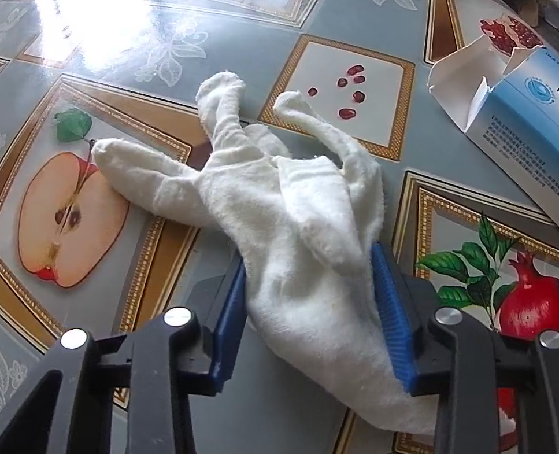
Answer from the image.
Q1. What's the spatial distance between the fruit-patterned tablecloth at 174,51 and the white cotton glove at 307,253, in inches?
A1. 5.8in

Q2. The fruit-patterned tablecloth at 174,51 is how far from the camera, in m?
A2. 0.182m

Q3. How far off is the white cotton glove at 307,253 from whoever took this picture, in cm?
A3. 11.2cm

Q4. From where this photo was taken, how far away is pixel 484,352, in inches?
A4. 2.5in

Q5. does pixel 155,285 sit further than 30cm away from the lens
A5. No

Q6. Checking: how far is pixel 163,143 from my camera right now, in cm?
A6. 15.8cm

